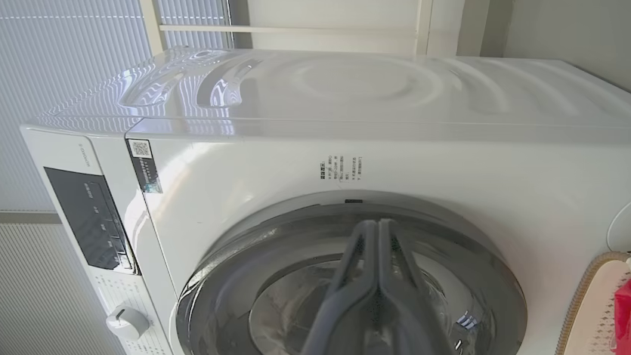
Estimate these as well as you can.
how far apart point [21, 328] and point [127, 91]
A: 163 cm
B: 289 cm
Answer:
A
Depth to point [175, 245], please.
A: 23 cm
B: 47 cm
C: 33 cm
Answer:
B
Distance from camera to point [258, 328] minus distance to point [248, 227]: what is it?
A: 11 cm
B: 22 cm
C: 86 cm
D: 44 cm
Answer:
A
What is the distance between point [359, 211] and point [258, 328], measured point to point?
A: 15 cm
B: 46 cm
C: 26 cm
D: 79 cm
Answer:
C
